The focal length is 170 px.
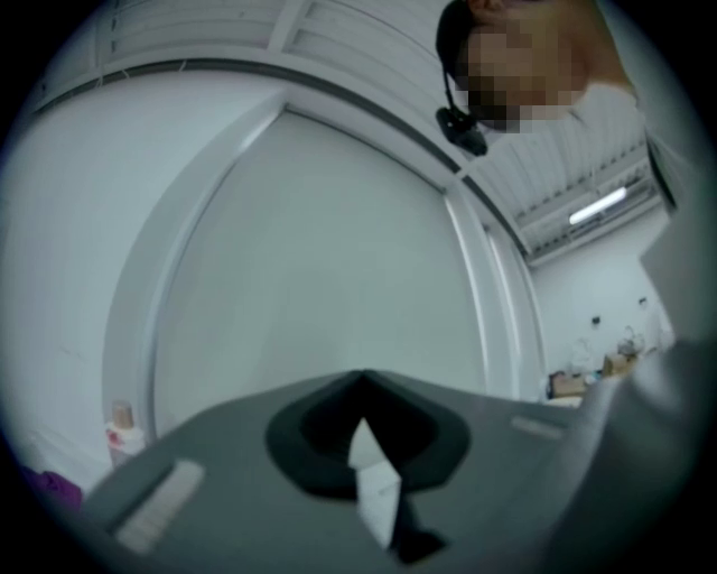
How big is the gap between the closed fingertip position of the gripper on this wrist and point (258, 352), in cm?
36.6

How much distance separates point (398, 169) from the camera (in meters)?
1.076

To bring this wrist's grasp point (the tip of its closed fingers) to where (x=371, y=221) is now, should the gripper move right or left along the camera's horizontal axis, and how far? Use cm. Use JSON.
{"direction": "right", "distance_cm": 4.6}

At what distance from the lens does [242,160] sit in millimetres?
485

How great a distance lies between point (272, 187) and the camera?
0.518 metres

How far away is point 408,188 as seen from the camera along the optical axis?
103.5 cm

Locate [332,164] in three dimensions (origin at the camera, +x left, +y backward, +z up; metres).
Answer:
(0.132, -0.722, 0.604)

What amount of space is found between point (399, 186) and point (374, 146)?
40.2cm

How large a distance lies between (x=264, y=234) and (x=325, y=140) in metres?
0.755

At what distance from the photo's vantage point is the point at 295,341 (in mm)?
409

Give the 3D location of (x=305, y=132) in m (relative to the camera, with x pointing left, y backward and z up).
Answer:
(0.297, -0.720, 0.853)

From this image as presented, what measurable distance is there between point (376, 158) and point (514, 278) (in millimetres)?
1875

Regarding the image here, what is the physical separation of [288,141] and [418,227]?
820 millimetres

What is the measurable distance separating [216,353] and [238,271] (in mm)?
210

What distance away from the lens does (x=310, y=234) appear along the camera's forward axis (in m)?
0.535

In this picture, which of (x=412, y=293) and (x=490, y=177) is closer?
(x=412, y=293)

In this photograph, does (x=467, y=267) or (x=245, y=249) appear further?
(x=467, y=267)

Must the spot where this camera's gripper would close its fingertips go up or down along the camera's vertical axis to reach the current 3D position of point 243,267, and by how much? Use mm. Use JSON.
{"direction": "up", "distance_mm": 105}

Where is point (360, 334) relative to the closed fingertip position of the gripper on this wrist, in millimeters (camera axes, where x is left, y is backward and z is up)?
(4, -399, -95)

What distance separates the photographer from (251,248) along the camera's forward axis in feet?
1.390

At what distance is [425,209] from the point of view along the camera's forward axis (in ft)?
3.445

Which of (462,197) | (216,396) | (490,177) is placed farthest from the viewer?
(490,177)

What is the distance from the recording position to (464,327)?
2.768 feet

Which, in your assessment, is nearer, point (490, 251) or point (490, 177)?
point (490, 251)

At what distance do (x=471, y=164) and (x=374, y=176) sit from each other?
1108 mm

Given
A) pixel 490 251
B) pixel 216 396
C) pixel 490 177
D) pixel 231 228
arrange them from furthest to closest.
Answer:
pixel 490 177 → pixel 490 251 → pixel 231 228 → pixel 216 396

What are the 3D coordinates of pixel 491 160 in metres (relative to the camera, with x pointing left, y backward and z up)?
(-1.388, -1.252, 1.323)
